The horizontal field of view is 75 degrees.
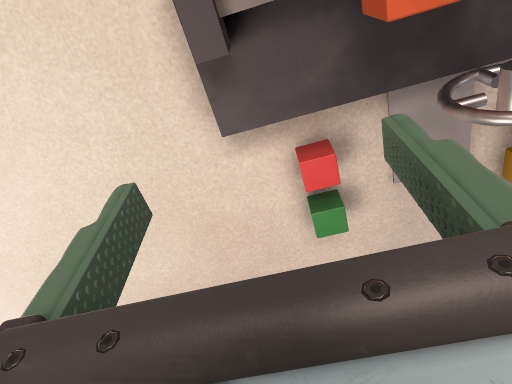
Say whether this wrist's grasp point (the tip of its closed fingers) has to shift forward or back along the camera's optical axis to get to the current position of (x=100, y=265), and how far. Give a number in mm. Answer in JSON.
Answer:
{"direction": "back", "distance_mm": 37}

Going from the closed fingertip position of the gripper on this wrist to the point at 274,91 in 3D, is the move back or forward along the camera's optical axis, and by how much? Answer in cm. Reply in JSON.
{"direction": "forward", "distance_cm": 20.5}

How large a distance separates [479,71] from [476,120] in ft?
0.317

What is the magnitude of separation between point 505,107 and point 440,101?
5.1 centimetres

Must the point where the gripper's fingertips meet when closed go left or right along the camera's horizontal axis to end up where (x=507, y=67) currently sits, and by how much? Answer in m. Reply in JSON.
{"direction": "right", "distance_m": 0.206}

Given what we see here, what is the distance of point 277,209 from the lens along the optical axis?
0.497 m

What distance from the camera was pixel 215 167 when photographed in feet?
1.501

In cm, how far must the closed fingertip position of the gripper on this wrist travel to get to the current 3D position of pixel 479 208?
8.9

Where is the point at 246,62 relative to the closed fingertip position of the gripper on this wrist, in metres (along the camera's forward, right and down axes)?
(0.188, -0.010, -0.121)

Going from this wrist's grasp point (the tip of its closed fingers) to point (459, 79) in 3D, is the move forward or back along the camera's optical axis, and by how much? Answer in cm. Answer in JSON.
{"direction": "forward", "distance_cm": 17.3}

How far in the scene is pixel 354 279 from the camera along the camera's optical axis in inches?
2.38

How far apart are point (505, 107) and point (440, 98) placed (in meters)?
0.051

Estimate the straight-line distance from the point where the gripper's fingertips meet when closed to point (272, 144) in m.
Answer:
0.294

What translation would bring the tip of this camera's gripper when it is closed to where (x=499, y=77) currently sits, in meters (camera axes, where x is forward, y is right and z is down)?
(0.133, 0.205, -0.087)

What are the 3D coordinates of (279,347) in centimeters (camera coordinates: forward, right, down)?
(5.4, 0.4, 2.5)

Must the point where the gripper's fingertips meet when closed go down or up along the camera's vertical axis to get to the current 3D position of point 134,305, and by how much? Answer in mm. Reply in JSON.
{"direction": "down", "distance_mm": 34}

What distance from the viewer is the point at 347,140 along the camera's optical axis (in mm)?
439

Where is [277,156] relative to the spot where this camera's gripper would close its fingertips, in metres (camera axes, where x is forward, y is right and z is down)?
(0.298, 0.028, -0.038)

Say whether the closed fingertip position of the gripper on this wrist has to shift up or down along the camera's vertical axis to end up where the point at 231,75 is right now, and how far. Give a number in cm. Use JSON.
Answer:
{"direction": "up", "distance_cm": 11.0}

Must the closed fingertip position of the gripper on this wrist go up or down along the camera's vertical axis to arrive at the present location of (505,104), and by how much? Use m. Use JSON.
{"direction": "up", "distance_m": 0.065}
